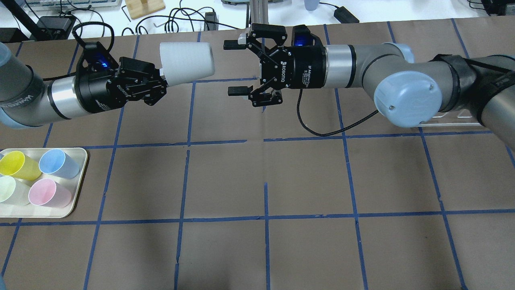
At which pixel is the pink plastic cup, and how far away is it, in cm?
(44, 191), 81.3 cm
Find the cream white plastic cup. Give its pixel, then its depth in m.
(15, 191), 0.784 m
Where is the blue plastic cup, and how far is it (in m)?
(55, 161), 0.849 m
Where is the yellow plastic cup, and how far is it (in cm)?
(14, 163), 84.1 cm
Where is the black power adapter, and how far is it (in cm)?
(344, 16), 115.3 cm
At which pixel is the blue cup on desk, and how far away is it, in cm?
(310, 5), 118.7 cm
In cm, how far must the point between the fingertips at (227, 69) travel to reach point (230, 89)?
4.3
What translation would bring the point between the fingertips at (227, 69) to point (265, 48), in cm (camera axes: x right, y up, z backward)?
6.8, 3.3, 1.3
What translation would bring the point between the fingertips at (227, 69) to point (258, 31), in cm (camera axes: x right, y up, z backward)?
5.6, 4.5, 5.9
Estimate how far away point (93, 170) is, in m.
0.87
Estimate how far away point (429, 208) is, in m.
0.77
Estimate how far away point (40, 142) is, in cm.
92.8
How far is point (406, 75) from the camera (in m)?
0.38
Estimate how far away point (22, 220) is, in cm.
81.5
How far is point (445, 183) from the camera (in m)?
0.80
